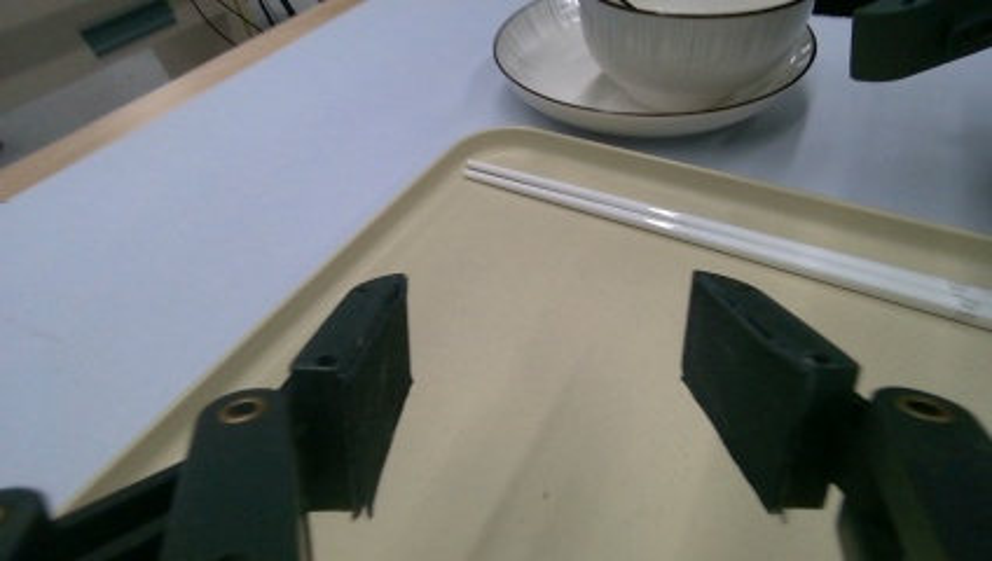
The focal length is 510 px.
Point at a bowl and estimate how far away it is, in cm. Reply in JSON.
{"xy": [679, 54], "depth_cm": 22.8}
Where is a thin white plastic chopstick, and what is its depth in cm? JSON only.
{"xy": [911, 295], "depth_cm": 18.5}
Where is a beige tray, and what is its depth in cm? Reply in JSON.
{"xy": [560, 461], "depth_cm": 16.1}
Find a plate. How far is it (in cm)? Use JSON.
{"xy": [546, 64], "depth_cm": 32.3}
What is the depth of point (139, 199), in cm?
28.2
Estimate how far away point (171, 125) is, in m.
0.337
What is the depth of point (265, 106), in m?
0.342
